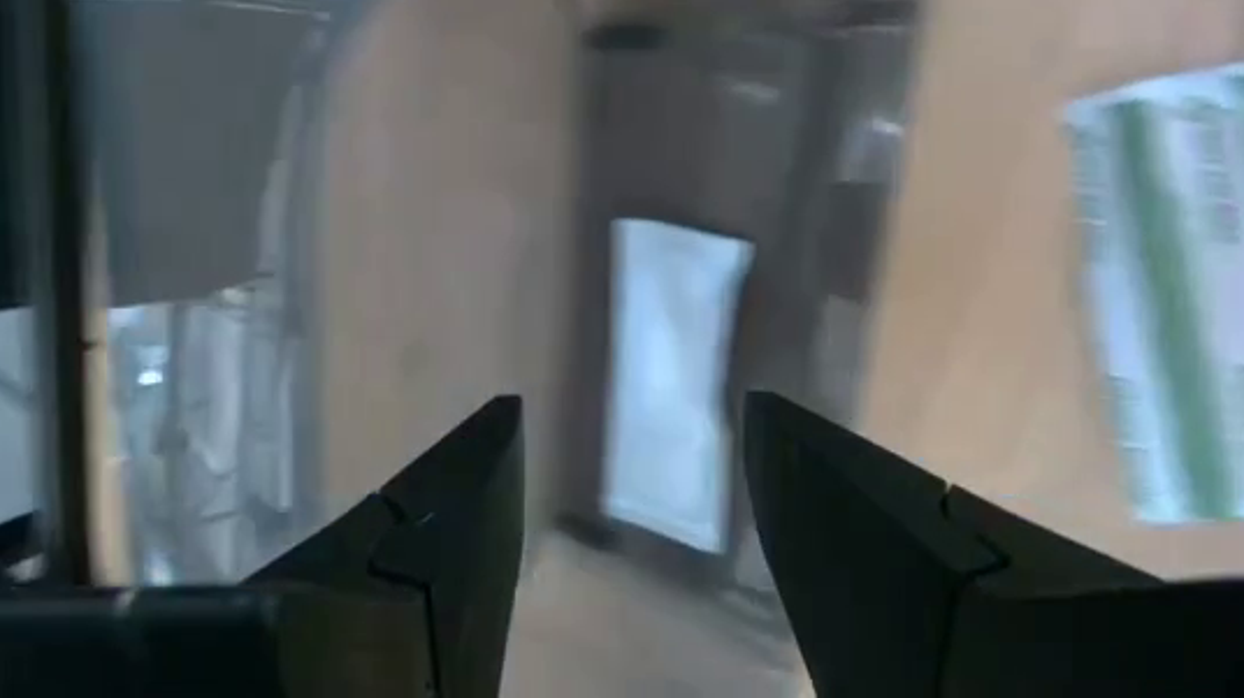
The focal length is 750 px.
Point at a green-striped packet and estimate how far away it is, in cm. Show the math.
Location: (1191, 281)
Edge pixels: (1181, 73), (1181, 522)
Span in the image = 522 − 73 = 449 px
True span ≈ 8.9 cm
Depth = focal length × true span ÷ span in the image = 750 × 8.9 ÷ 449 = 14.9 cm
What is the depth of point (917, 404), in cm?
17.3
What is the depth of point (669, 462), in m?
0.211
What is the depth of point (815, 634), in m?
0.084
